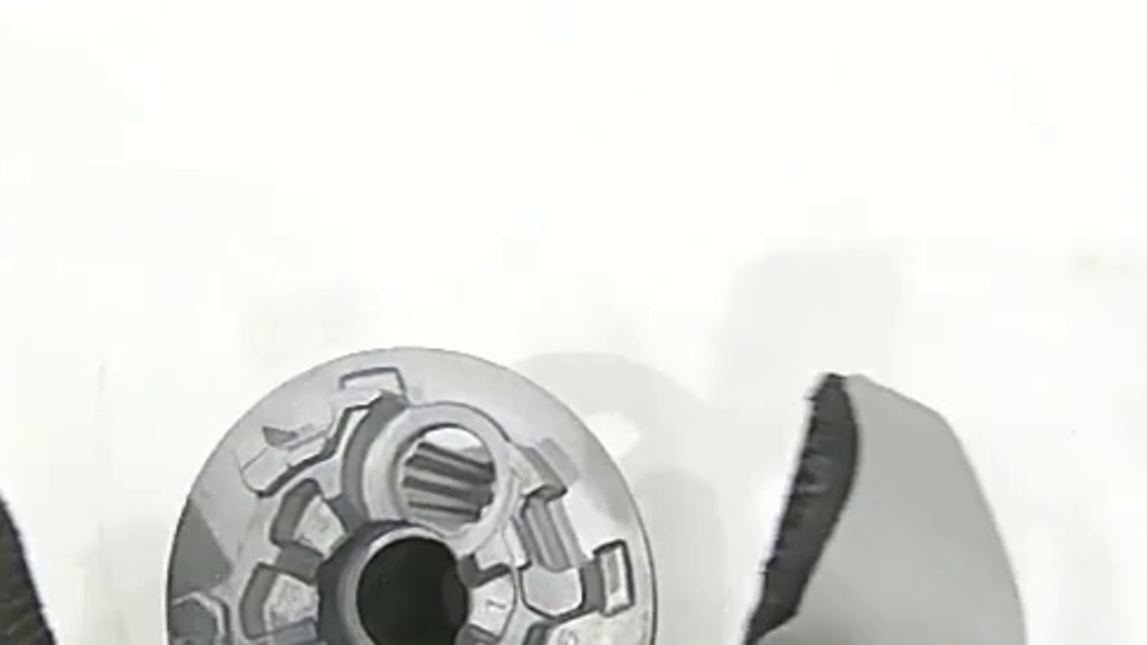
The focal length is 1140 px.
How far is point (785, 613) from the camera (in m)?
0.088
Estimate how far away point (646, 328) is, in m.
0.178
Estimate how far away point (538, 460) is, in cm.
11.2
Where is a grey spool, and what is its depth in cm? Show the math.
Position in the image: (408, 587)
Opposite edges: (168, 606), (653, 606)
Span in the image = 653 - 168 = 485 px
Real span ≈ 4.8 cm
Distance = focal length * real span / span in the image = 1140 * 4.8 / 485 = 11.3 cm
